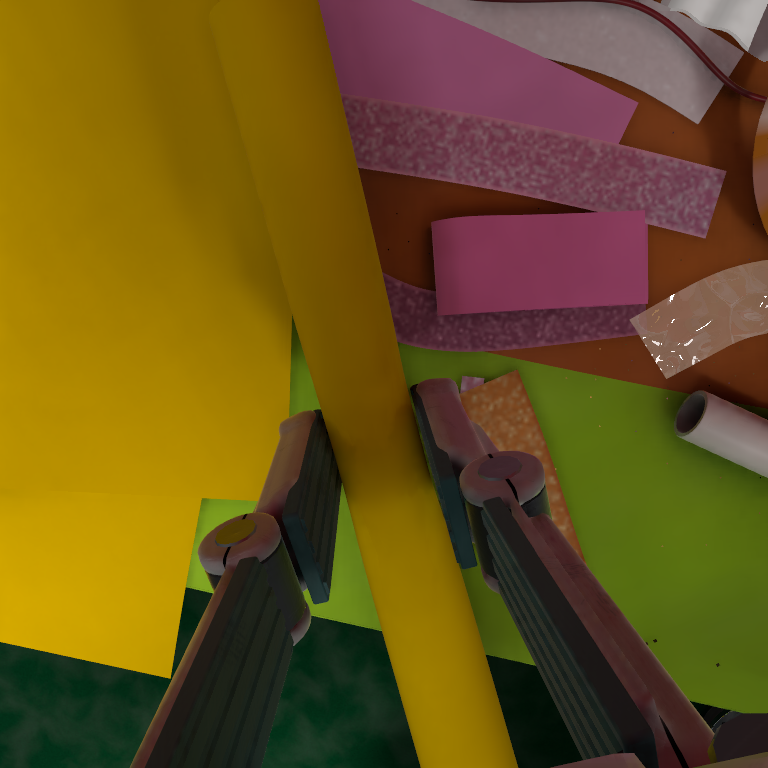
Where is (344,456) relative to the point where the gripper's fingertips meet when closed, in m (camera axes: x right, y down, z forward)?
(-0.009, -0.001, 0.000)

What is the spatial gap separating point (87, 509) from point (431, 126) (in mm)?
191

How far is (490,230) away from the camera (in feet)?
0.684

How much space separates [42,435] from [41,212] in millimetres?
82

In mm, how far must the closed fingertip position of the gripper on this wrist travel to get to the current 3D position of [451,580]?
42

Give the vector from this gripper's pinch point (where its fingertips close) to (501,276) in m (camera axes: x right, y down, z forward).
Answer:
(0.042, -0.057, 0.039)

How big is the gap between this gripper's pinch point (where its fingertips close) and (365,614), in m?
0.101

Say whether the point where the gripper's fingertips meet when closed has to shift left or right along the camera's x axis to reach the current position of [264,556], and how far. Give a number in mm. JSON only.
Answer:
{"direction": "left", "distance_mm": 22}

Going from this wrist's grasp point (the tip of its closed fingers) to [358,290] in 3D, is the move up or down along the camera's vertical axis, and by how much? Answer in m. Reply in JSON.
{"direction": "up", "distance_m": 0.045}

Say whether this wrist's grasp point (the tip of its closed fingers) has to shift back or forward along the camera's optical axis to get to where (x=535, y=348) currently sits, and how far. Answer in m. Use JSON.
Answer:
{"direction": "forward", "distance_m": 0.056}

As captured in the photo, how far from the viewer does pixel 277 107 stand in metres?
0.156

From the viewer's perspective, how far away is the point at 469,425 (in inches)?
5.92

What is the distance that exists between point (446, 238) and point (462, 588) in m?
0.113

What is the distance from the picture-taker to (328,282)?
0.531 feet

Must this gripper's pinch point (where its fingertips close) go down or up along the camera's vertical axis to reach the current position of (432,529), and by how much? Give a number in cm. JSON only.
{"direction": "down", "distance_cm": 2.0}

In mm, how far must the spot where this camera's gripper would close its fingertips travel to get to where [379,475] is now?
5

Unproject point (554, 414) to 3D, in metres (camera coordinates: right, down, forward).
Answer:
(0.064, 0.011, 0.232)

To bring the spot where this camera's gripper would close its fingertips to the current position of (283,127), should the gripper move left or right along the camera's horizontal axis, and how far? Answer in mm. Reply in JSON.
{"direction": "left", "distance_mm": 24}

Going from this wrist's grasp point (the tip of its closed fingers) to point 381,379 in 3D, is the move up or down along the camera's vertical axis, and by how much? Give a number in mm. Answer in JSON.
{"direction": "up", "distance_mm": 22}

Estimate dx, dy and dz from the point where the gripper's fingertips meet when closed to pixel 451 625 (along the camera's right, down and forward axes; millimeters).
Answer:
(21, 48, 6)
